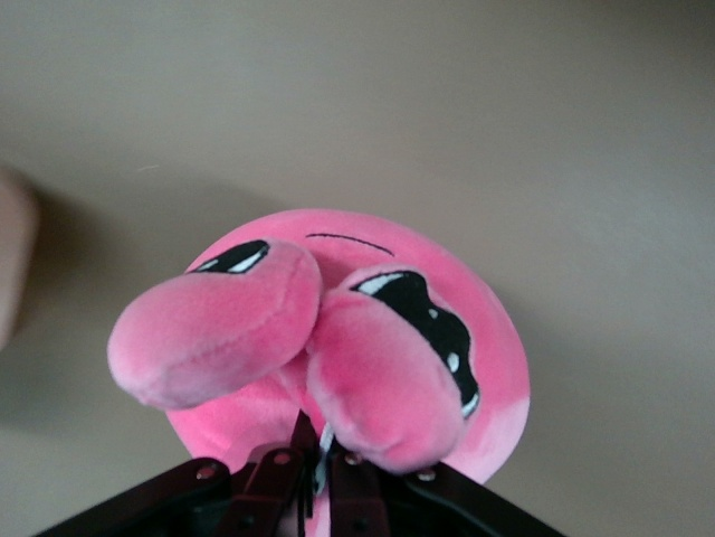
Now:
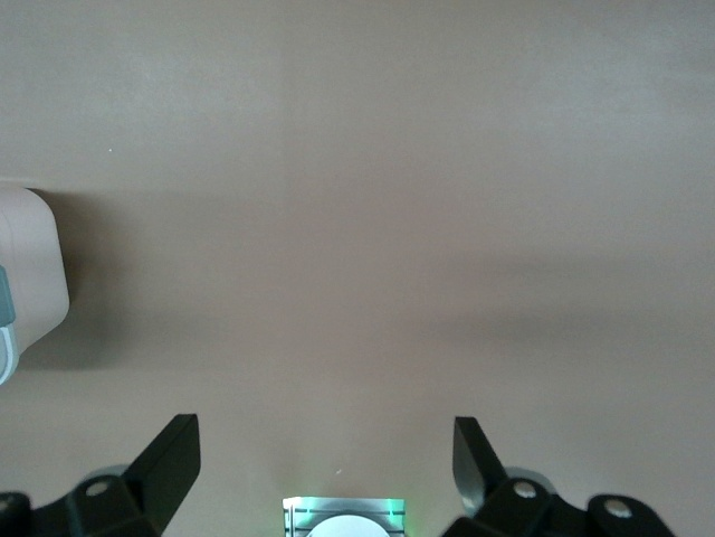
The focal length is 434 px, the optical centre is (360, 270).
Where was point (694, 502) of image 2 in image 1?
out of view
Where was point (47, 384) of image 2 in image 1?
out of view
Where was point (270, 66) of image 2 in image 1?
[407, 144]
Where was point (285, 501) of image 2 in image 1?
out of view
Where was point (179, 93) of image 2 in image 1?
[267, 129]
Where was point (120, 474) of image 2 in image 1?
on the gripper
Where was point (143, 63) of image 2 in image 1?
[234, 71]
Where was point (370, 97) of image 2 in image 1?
[519, 233]
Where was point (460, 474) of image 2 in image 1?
on the gripper
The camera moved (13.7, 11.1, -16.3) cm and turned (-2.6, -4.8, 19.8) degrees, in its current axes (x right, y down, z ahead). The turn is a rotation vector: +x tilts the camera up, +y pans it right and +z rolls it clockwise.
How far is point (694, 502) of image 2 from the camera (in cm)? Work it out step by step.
Match in image 1: out of view, so can't triangulate
Estimated depth ≈ 68.7 cm
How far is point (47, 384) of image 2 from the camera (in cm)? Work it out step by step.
Match in image 1: out of view, so can't triangulate
Estimated depth ≈ 63.8 cm
